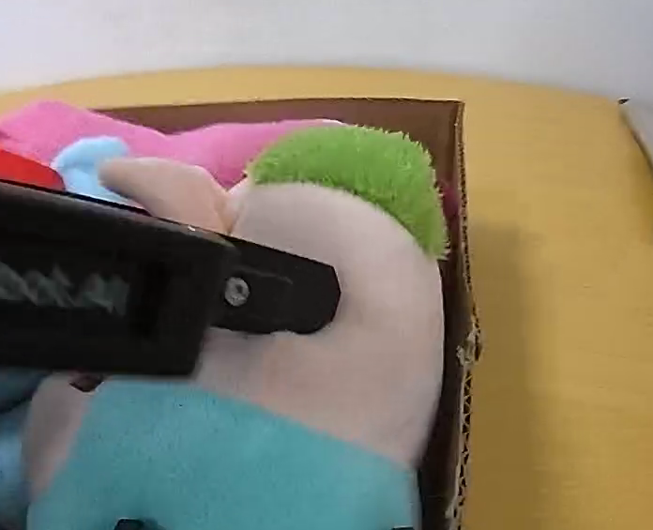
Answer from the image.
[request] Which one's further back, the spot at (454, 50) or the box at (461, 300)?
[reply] the spot at (454, 50)
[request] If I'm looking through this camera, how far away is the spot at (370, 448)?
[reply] 4.6 inches
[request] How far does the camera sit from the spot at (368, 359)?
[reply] 5.0 inches
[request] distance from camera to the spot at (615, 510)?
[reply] 8.1 inches
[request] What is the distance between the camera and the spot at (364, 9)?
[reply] 28.0 inches
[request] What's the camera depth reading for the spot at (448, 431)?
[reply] 5.7 inches
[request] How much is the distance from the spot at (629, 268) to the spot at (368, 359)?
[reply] 11.7 inches
